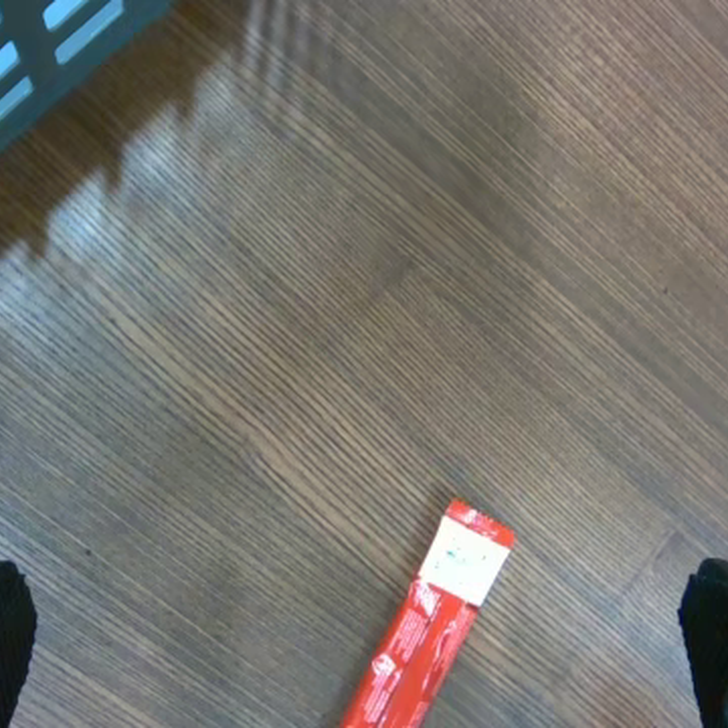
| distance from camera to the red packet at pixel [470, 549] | 10.0 inches. |
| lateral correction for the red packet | Right 1.7 inches. |
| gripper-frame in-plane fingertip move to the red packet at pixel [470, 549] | Right 1.7 inches, down 4.1 inches. |
